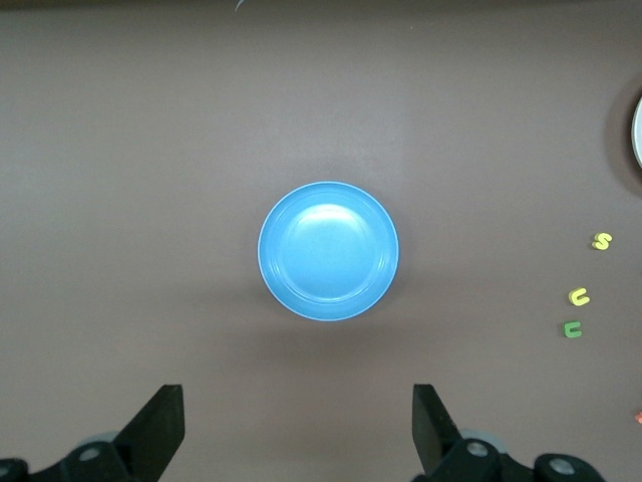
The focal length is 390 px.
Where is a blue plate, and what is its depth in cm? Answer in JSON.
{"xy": [329, 251], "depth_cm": 56.6}
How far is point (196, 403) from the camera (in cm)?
59.3
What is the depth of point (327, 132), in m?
0.55
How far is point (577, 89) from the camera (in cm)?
54.6
